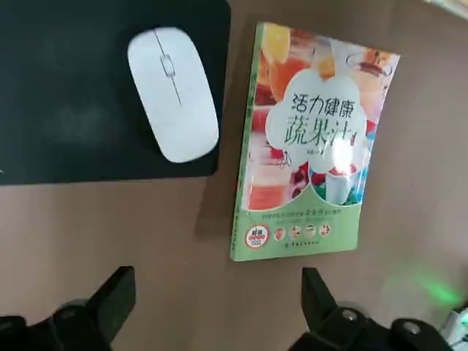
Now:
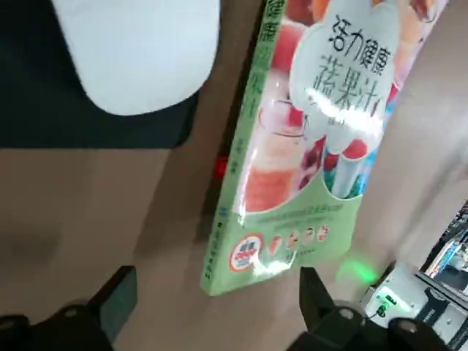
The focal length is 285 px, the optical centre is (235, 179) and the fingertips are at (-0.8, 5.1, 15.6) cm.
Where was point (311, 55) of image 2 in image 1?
[279, 118]
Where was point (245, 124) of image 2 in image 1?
[243, 161]
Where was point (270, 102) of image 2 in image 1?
[255, 148]
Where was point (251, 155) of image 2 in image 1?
[250, 177]
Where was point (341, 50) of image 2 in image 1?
[305, 110]
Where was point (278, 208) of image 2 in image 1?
[276, 209]
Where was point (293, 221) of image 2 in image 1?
[293, 219]
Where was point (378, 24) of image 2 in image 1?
[335, 88]
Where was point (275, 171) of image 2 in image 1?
[268, 186]
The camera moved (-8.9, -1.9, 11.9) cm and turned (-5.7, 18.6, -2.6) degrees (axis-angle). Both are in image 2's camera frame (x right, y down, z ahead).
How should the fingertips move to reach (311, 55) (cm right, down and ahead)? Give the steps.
Match in image 1: (279, 118)
Lens distortion: small
With the camera's turn undone = (279, 118) rotated by (5.7, -18.6, 2.6) degrees = (189, 87)
Parallax in x = 189 - 311 = -122 px
Pixels from centre = 189 - 235 = -46 px
Depth = (focal length · move right - pixels from centre · move ahead) / parallax = (285 · (-8.9) - (-46) · 11.9) / (-122) = (-2536.5 - (-547.4)) / (-122) = -1989.1 / (-122) = 16.3 cm
Right of the camera = (x - centre x) · depth / focal length = (311 - 235) · 16.3 / 285 = 4.3 cm
Down from the camera = (y - centre y) · depth / focal length = (55 - 179) · 16.3 / 285 = -7.1 cm
From the fingertips = (right, down, depth) - fingertips = (4.3, -7.1, 16.3) - (-0.8, 5.1, 15.6) = (5.1, -12.2, 0.7) cm
Would closing now pinch that exact spot? no
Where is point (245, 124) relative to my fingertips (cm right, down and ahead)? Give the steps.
Match in image 1: (243, 161)
Lens distortion: small
With the camera's turn undone = (243, 161) rotated by (5.7, -18.6, 2.6) degrees = (149, 129)
Parallax in x = 149 - 245 = -96 px
Pixels from centre = 149 - 235 = -86 px
Depth = (focal length · move right - pixels from centre · move ahead) / parallax = (285 · (-8.9) - (-86) · 11.9) / (-96) = (-2536.5 - (-1023.4)) / (-96) = -1513.1 / (-96) = 15.8 cm
Right of the camera = (x - centre x) · depth / focal length = (245 - 235) · 15.8 / 285 = 0.6 cm
Down from the camera = (y - centre y) · depth / focal length = (124 - 179) · 15.8 / 285 = -3.0 cm
From the fingertips = (right, down, depth) - fingertips = (0.6, -3.0, 15.8) - (-0.8, 5.1, 15.6) = (1.4, -8.1, 0.2) cm
Would closing now pinch that exact spot? no
